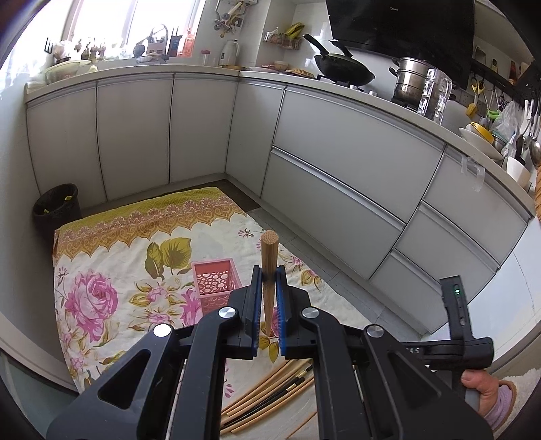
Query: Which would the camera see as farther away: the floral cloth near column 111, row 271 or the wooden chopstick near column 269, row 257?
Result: The floral cloth
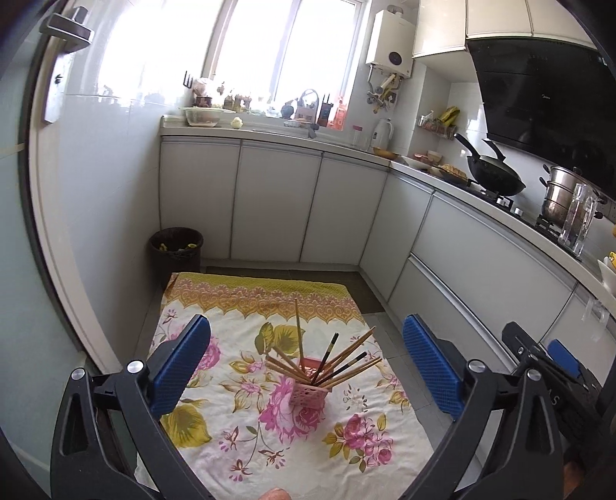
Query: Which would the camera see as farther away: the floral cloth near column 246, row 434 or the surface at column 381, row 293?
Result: The surface at column 381, row 293
